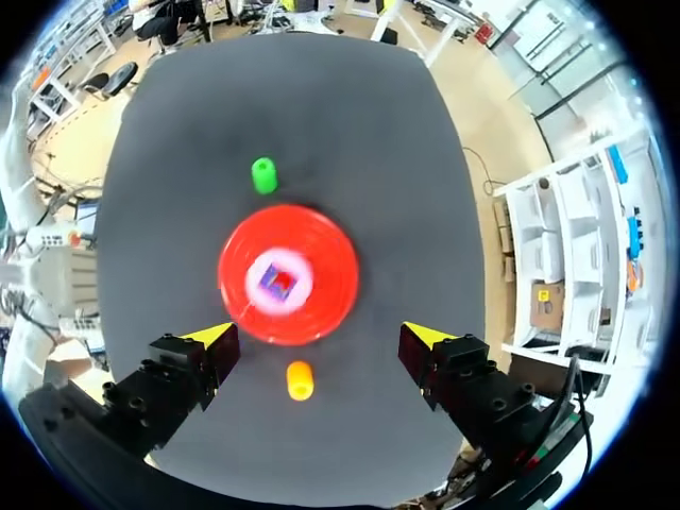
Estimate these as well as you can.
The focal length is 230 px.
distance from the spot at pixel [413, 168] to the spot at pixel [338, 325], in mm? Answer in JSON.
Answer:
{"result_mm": 260}
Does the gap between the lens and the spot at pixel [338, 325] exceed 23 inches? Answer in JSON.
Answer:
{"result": false}
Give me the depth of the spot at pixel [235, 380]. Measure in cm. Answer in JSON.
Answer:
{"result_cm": 25.3}
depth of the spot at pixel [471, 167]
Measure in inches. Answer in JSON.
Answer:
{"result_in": 46.2}
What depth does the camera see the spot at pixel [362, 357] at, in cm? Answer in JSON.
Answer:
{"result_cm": 28.0}
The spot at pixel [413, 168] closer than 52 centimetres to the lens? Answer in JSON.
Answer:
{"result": true}
